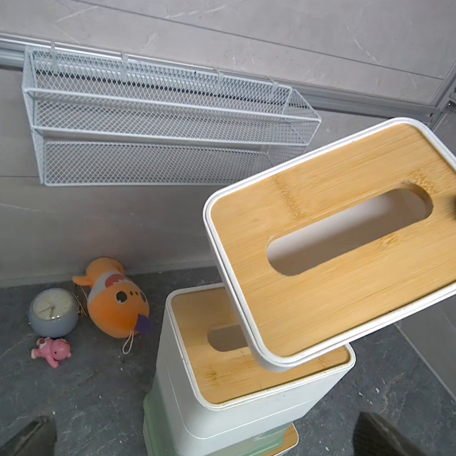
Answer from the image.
Judging by the photo, is the orange fish toy at (117, 304) more to the left or more to the right than the lid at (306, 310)?
Left
Toward the clock: must the lid shift left or right in the frame?
Left
The pink toy at (54, 350): which way does the lid have to move to get there, right or left?
Left
to bring the lid to the clock, closer to camera or farther from camera?
Farther
Benchmarked against the pink toy at (54, 350), is the lid farther or closer from the viewer's standpoint?
Closer
